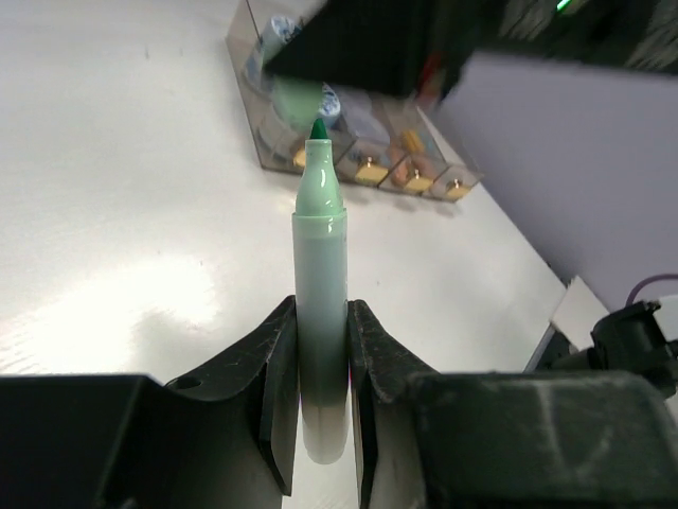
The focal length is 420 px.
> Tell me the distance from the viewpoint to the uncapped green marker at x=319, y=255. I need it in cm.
It's 11.2 cm away.
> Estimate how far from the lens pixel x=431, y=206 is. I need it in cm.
Around 56.7 cm.
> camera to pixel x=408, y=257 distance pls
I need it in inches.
Pixel x=408, y=257 sits about 18.7 in away.
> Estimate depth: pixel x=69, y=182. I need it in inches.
Roughly 11.6 in from the viewpoint.
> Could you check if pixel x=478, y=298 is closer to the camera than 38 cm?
nope
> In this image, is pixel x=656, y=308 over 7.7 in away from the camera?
yep
